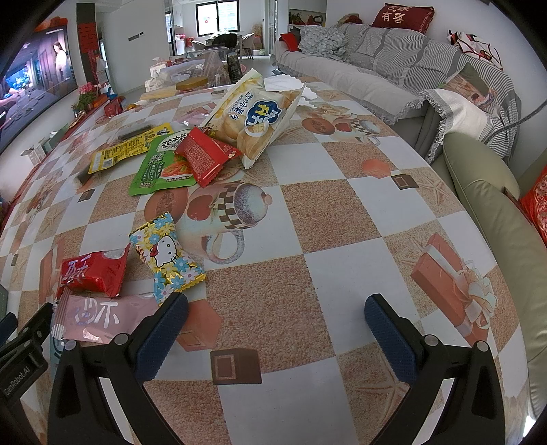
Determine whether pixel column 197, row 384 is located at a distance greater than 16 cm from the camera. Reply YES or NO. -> NO.
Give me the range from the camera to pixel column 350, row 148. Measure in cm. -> Roughly 23.6 cm.
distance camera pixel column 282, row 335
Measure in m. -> Roughly 0.113 m.
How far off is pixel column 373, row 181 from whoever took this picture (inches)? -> Roughly 7.8 in.
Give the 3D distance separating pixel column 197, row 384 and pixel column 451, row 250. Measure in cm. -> Roughly 23.0 cm.
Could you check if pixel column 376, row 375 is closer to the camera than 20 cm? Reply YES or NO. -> YES.
